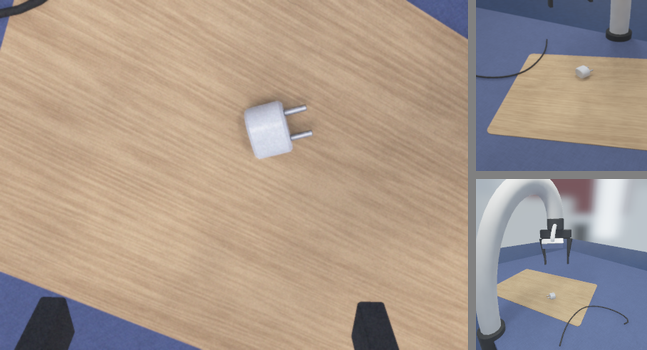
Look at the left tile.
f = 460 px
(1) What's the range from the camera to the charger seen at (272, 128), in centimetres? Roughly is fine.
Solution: 30 cm
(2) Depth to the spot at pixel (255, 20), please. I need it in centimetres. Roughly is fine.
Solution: 29 cm
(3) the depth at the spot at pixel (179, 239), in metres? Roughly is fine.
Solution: 0.38 m
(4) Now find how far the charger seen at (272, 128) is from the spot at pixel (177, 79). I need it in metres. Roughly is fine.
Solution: 0.07 m
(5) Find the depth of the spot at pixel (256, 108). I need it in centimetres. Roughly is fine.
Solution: 30 cm
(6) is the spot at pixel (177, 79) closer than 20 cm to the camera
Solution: No
